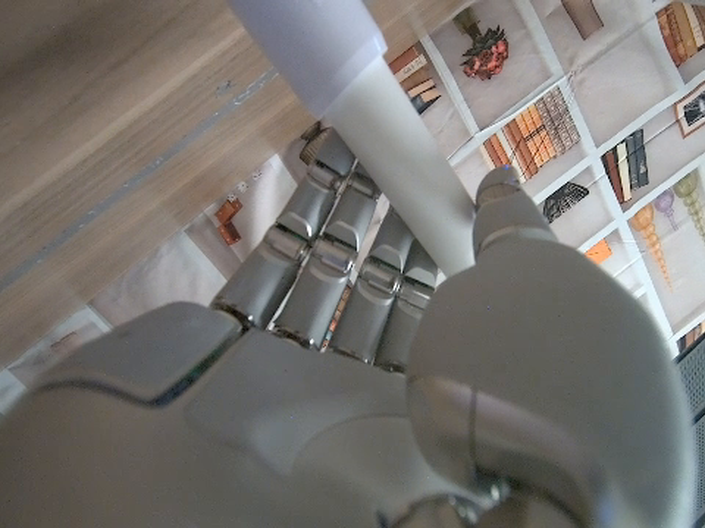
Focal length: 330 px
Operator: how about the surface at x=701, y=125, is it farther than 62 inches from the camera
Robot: No
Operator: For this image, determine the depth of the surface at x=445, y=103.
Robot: The depth is 22.5 inches.
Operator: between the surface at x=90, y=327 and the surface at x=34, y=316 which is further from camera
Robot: the surface at x=90, y=327
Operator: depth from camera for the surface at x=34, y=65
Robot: Approximately 5.4 inches.
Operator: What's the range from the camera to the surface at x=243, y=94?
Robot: Approximately 11.0 inches.
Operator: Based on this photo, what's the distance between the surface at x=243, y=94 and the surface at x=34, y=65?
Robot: About 6.2 inches apart.
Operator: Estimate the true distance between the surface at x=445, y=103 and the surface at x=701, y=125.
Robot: Roughly 21.4 inches.
